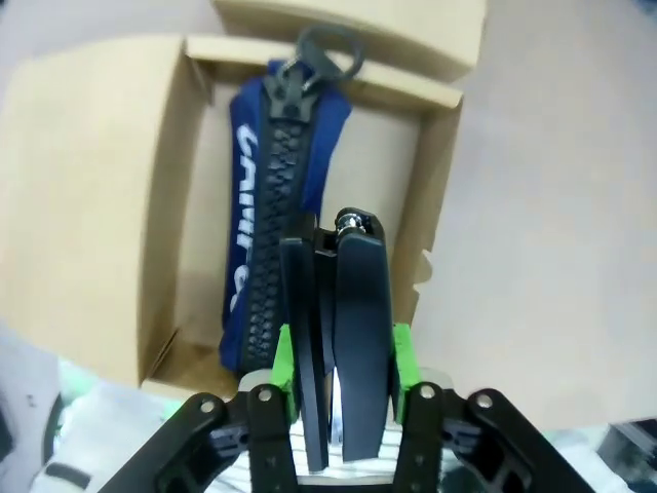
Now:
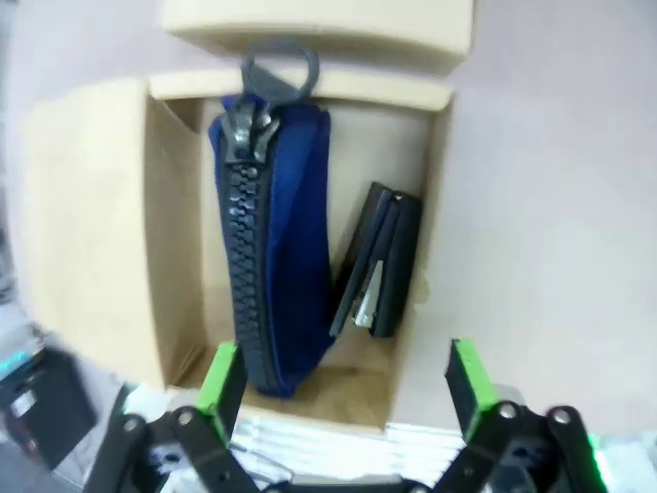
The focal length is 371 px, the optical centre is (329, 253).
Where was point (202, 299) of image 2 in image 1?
[176, 289]
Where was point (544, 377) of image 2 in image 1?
[510, 374]
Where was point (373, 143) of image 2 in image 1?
[370, 141]
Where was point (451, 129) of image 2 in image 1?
[460, 124]
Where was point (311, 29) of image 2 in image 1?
[356, 20]
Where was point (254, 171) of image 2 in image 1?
[297, 129]
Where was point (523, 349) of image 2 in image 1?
[491, 346]
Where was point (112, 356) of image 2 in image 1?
[75, 342]
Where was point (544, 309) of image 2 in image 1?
[511, 307]
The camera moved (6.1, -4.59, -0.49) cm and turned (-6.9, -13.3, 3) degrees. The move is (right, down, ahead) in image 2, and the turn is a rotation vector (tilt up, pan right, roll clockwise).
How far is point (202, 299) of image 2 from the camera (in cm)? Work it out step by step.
Match in image 1: (176, 289)
Lens distortion: too large to triangulate
Estimated depth ≈ 33.7 cm
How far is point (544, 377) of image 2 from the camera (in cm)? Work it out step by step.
Match in image 1: (510, 374)
Lens distortion: too large to triangulate
Estimated depth ≈ 31.4 cm
